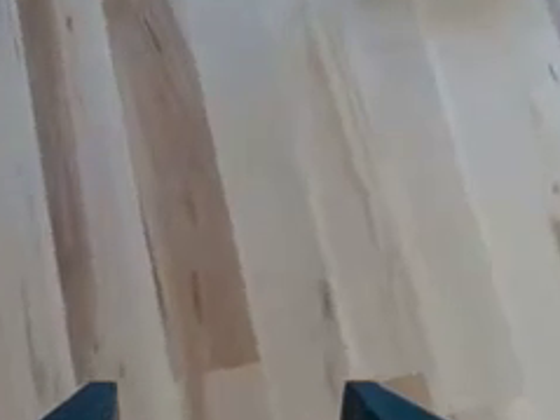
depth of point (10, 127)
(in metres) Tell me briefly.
The distance from the camera to point (10, 127) is 0.365 m.
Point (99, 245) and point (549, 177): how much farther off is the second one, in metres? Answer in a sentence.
Relative to the camera, point (549, 177) is deeper than point (99, 245) by 0.093 m.
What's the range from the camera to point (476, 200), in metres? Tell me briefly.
The camera is separated from point (476, 200) by 0.432 m.
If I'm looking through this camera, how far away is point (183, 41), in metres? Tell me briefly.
The camera's distance to point (183, 41) comes out to 0.411 m.
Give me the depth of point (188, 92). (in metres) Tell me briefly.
Measured from the camera, point (188, 92) is 0.402 m away.
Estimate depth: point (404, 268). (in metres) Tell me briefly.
The distance from the camera to point (404, 268) is 0.404 m.
